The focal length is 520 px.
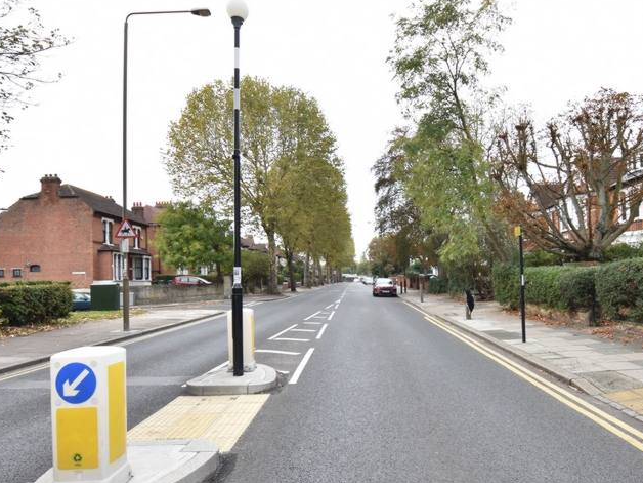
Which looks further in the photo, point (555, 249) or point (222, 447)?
point (555, 249)

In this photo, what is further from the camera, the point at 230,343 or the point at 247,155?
the point at 247,155

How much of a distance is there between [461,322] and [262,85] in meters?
25.6

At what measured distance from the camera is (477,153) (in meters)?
21.7

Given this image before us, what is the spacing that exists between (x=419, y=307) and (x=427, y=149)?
10.1 m

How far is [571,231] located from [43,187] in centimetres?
4137

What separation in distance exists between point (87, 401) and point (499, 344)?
10615 millimetres

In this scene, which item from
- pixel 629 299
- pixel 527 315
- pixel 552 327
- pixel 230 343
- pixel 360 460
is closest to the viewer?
pixel 360 460

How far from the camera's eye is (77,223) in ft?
146

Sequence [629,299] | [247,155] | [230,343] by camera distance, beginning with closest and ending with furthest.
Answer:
1. [230,343]
2. [629,299]
3. [247,155]

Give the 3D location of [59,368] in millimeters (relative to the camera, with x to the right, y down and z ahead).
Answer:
(-1831, 900, 3834)

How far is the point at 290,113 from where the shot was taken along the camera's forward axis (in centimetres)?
3824

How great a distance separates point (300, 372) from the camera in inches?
366

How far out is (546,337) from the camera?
13.1 meters

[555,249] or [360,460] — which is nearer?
[360,460]

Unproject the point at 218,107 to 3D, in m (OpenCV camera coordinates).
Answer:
(-6.83, -9.03, 36.52)

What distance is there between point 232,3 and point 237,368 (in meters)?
5.91

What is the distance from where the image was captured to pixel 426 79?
74.8ft

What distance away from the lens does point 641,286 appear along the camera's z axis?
11562 mm

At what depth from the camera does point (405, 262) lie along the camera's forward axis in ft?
149

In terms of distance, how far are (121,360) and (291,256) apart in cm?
4945

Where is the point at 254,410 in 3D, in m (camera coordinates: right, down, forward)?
(-0.85, 2.18, 6.77)

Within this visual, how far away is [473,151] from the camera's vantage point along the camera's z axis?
21857 mm
